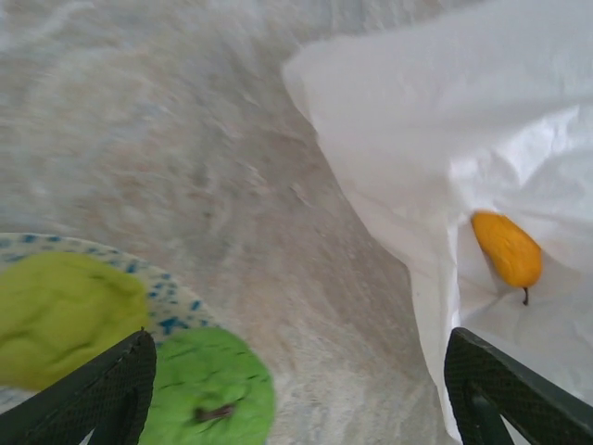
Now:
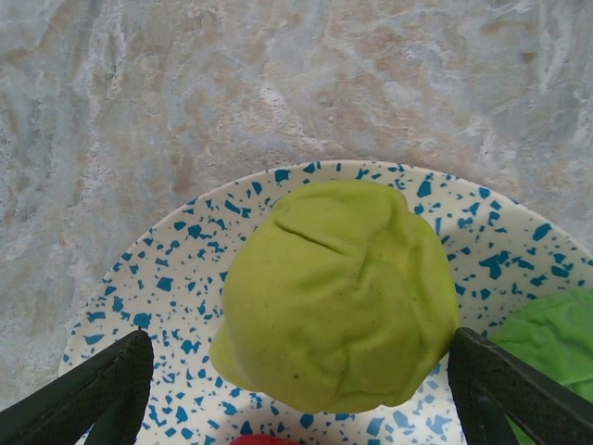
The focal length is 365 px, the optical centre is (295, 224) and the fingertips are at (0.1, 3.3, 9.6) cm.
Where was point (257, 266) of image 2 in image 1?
out of view
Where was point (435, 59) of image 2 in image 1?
[157, 201]
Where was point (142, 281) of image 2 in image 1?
out of view
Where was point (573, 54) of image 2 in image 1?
[230, 220]
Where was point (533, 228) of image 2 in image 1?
[192, 303]
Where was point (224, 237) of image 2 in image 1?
out of view
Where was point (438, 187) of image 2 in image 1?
[140, 268]
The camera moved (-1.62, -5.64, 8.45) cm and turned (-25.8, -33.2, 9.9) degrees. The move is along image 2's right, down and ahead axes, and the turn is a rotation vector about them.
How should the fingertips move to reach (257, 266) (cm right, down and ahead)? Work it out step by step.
Match in image 1: out of view, so can't triangulate
Depth by eye ≈ 9.6 cm
Right of the camera = (x - centre x) * depth / focal length = (257 - 295) * 9.6 / 365 = -1.0 cm
Down from the camera = (y - centre y) * depth / focal length = (266 - 224) * 9.6 / 365 = 1.1 cm
From the fingertips = (right, down, depth) - fingertips = (-1.0, 1.1, 9.6) - (0.1, 3.3, 9.6) = (-1.1, -2.2, 0.0) cm
Between the fingers? no
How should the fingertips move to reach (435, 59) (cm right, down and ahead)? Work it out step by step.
Match in image 1: (157, 201)
Lens distortion: small
Without the rotation = (157, 201) rotated by (25.8, 33.2, -9.9) degrees = (357, 28)
Parallax in x = 357 - 435 = -78 px
Pixels from centre = 357 - 295 = 62 px
Depth = (focal length * move right - pixels from centre * move ahead) / parallax = (365 * (-1.62) - 62 * 8.45) / (-78) = (-591.3 - 523.9) / (-78) = -1115.2 / (-78) = 14.3 cm
Right of the camera = (x - centre x) * depth / focal length = (435 - 295) * 14.3 / 365 = 5.5 cm
Down from the camera = (y - centre y) * depth / focal length = (59 - 224) * 14.3 / 365 = -6.5 cm
From the fingertips = (right, down, depth) - fingertips = (5.5, -6.5, 14.3) - (0.1, 3.3, 9.6) = (5.4, -9.8, 4.7) cm
Between the fingers? no
